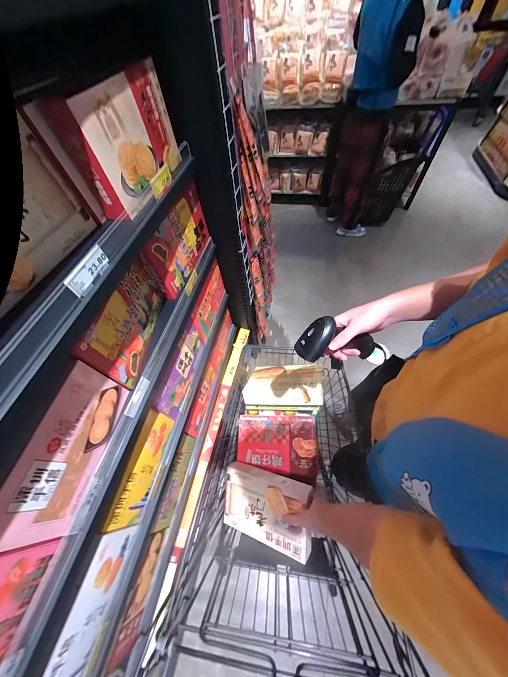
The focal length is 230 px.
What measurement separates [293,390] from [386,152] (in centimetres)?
242.3

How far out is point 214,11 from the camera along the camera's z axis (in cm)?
47.1

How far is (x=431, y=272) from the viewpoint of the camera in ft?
6.193

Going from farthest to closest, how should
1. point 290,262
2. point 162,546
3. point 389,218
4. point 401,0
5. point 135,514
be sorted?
point 389,218
point 290,262
point 401,0
point 162,546
point 135,514

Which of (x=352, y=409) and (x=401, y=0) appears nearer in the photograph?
(x=352, y=409)

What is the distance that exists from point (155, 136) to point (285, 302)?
156.9 centimetres

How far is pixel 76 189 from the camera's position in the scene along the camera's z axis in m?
0.429

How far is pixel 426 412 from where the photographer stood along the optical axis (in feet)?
0.991

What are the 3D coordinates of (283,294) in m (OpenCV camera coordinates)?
(0.261, -0.386, 2.017)

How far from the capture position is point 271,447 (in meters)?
0.826

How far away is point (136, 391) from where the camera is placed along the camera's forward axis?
0.555 metres

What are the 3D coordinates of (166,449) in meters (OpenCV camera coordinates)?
(-0.287, 0.364, 0.755)

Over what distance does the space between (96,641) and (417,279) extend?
253.9 cm

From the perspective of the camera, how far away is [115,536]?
0.551m

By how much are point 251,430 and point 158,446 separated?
0.328m

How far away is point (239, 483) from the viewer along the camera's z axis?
0.744 meters

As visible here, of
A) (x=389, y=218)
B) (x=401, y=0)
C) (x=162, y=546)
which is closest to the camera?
(x=162, y=546)

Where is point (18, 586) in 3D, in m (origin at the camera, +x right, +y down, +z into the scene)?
(-0.355, 0.375, 0.348)

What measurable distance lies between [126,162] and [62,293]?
0.296 m

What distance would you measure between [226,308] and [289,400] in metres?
0.604

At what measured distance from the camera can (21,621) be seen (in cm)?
36.2

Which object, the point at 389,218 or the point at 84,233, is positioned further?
the point at 389,218

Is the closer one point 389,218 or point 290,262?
point 290,262
